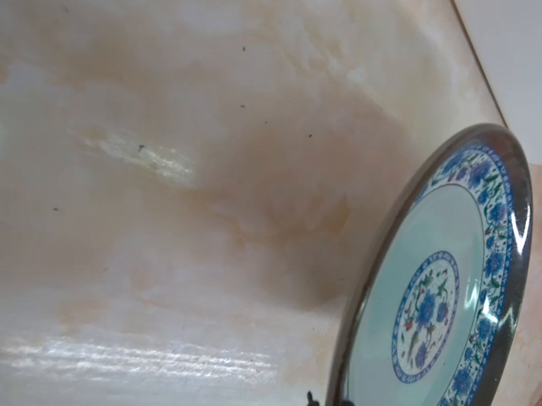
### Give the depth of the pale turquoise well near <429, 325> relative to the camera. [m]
0.145 meters

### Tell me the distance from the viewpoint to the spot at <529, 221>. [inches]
6.0 inches

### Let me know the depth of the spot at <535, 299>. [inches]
12.2 inches

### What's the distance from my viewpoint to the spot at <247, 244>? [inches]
6.1 inches

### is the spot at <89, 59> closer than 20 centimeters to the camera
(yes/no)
Yes

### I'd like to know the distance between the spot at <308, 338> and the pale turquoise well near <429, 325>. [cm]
6.5 centimeters

